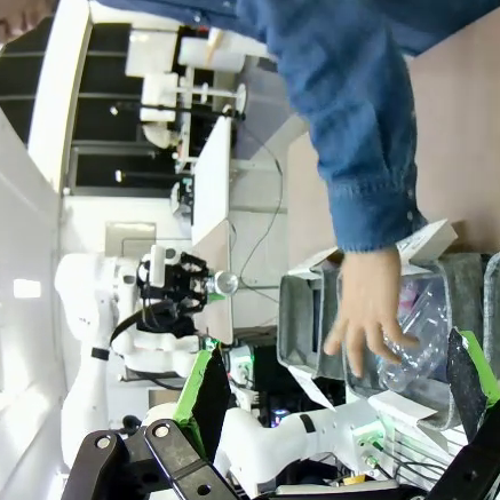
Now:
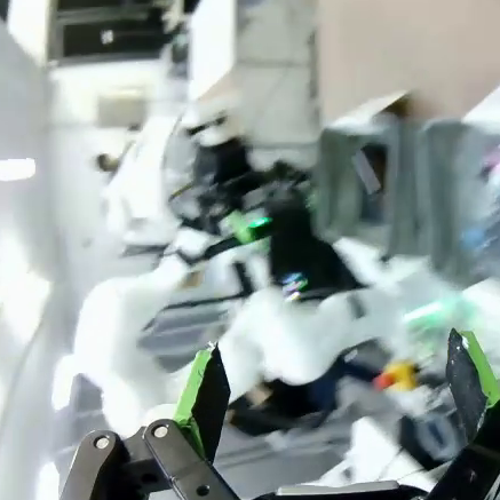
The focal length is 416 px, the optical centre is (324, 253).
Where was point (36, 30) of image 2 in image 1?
[53, 156]
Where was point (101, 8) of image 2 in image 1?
[114, 142]
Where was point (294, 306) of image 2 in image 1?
[256, 420]
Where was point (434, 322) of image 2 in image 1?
[367, 432]
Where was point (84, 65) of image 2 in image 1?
[95, 197]
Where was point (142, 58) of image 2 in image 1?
[151, 196]
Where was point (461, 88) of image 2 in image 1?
hidden
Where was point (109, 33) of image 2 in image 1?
[120, 169]
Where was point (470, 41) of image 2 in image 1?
hidden
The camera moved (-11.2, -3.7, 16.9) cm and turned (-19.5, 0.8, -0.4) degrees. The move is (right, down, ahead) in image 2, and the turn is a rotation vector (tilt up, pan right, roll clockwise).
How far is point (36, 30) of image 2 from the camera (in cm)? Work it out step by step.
Match in image 1: (53, 156)
Lens distortion: too large to triangulate
Estimated depth ≈ 293.1 cm
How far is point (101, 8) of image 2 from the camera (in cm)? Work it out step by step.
Match in image 1: (114, 142)
Lens distortion: too large to triangulate
Estimated depth ≈ 331.9 cm
